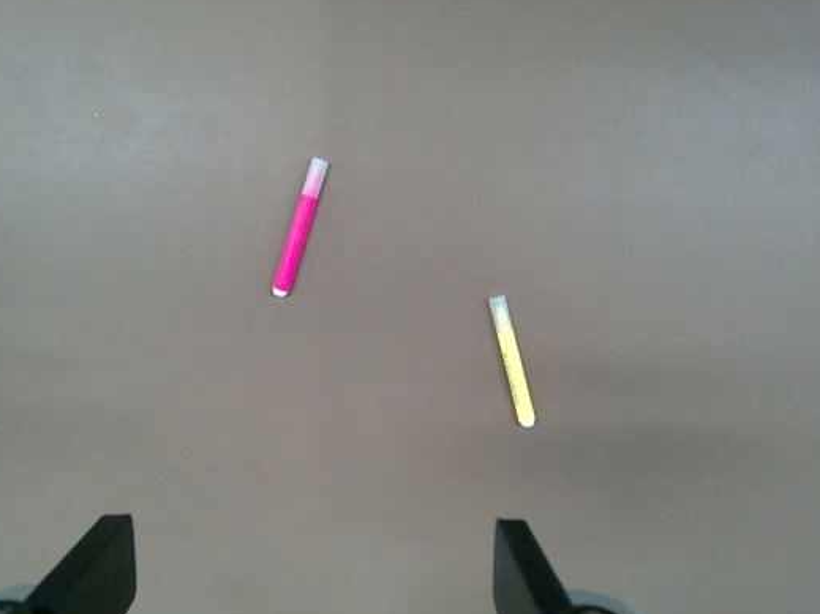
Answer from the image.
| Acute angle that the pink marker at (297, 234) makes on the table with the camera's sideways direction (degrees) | 72 |
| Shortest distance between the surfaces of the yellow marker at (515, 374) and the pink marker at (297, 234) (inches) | 7.2 |
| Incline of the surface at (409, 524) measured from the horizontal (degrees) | 0 |
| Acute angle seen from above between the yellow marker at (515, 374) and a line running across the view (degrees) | 75 |
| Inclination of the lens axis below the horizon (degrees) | 81 |
